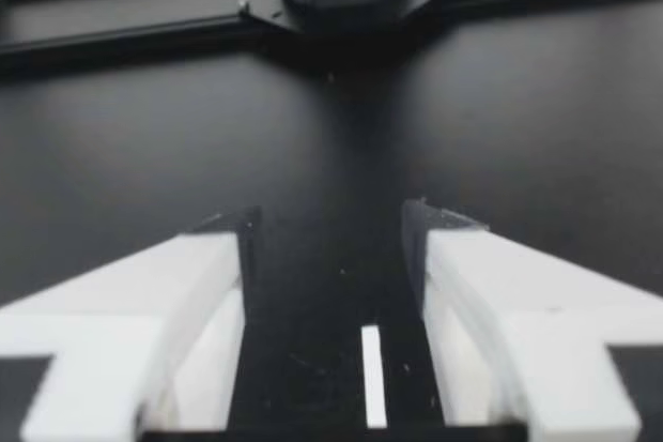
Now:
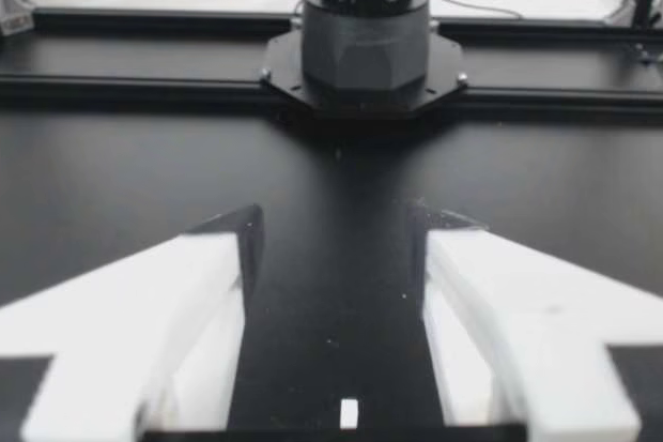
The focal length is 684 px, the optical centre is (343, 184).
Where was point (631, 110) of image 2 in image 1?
out of view
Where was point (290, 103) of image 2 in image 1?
[273, 31]
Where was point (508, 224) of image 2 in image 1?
[516, 124]
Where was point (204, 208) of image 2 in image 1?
[199, 156]
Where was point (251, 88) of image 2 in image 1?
[231, 22]
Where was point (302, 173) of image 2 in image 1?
[295, 104]
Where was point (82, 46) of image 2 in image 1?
[54, 7]
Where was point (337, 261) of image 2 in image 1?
[341, 190]
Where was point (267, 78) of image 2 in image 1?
[246, 10]
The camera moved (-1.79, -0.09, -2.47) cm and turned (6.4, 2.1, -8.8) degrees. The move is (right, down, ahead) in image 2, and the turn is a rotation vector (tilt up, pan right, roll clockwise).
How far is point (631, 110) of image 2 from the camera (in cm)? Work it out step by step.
Match in image 1: out of view, so can't triangulate
Depth by eye ≈ 63.8 cm
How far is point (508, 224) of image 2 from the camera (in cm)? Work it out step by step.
Match in image 1: (516, 124)
Lens distortion: small
Corrected for the turn = (516, 124) rotated by (-6.4, -2.1, 8.8) degrees = (491, 225)
Parallax in x = 491 - 508 = -17 px
Pixels from centre = 491 - 343 = 148 px
Depth = (focal length · move right - pixels from centre · move ahead) / parallax = (684 · (-1.79) - 148 · (-2.47)) / (-17) = (-1224.36 - (-365.56)) / (-17) = -858.8 / (-17) = 50.5 cm
